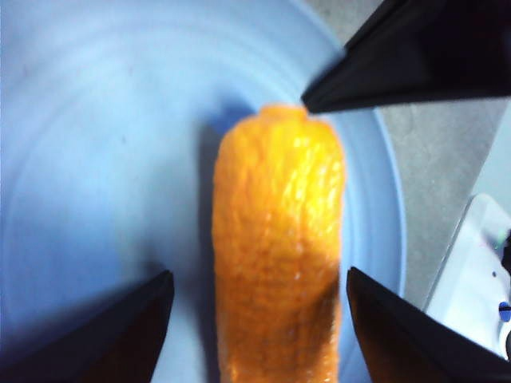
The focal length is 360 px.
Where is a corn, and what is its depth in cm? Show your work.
Position in the image: (275, 255)
Endpoints: (212, 242), (340, 246)
Span in pixels = sqrt((340 - 212)^2 + (246 - 242)^2) = 128 px
Actual span: about 4.2 cm
Depth = focal length * actual span / span in pixels = 360 * 4.2 / 128 = 11.8 cm
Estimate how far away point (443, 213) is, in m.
0.38
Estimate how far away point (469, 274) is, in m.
0.36
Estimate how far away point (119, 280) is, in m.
0.12
